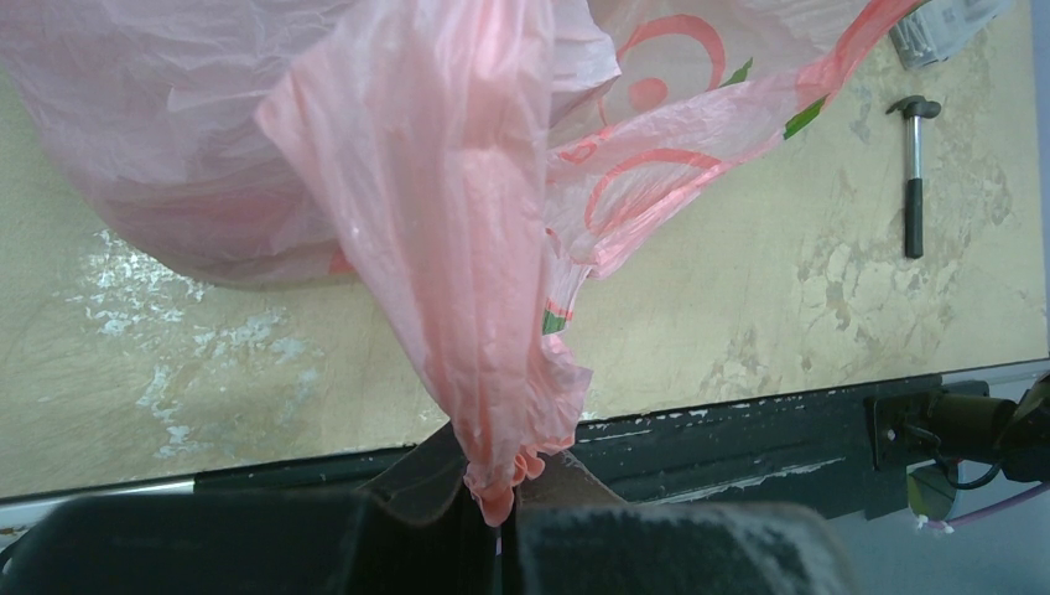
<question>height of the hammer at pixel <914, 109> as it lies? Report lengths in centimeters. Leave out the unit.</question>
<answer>1.9</answer>
